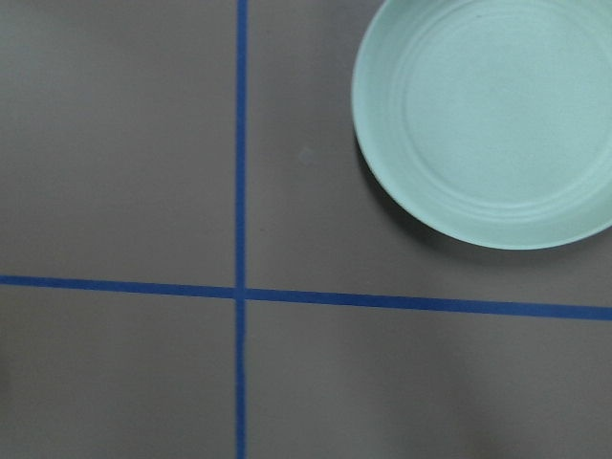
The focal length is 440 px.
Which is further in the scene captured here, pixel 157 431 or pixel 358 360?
pixel 157 431

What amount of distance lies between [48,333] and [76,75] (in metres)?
0.26

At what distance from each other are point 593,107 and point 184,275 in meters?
0.37

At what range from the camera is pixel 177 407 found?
418 mm

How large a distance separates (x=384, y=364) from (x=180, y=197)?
0.24 m

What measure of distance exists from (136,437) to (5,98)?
37.5 cm

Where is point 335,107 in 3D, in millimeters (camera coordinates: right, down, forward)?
(25, -104, 381)

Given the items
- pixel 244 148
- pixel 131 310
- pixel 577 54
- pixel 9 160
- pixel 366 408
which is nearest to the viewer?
pixel 577 54

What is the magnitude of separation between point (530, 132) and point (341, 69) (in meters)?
0.16

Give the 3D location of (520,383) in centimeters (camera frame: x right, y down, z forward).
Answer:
(16.9, 12.3, 34.8)

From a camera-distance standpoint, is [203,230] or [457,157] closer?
[457,157]

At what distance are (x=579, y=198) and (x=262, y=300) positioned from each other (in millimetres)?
266

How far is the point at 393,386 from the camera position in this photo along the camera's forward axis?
0.37m

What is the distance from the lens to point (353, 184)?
1.239ft

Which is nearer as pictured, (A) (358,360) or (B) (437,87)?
(B) (437,87)

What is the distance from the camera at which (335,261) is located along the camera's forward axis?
38.2 cm

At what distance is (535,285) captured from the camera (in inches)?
13.58

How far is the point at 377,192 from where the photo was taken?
0.37 metres

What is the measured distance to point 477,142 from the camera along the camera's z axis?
348 mm

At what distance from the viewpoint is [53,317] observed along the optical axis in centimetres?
45.0

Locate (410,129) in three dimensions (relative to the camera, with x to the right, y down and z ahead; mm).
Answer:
(85, -80, 358)

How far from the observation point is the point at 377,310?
37.4 centimetres

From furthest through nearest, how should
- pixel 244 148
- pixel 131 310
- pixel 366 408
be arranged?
pixel 131 310
pixel 244 148
pixel 366 408
